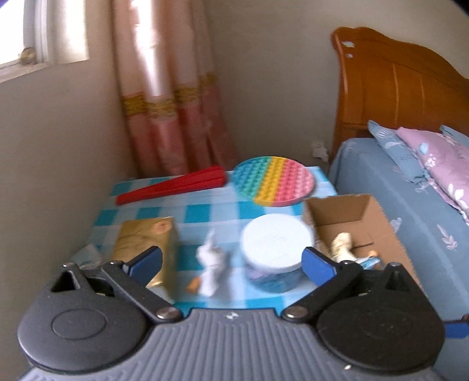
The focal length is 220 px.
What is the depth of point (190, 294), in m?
0.308
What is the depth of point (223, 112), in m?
1.160
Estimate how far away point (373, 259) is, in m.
0.266
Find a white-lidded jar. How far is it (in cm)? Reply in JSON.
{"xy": [274, 241], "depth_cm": 29.2}
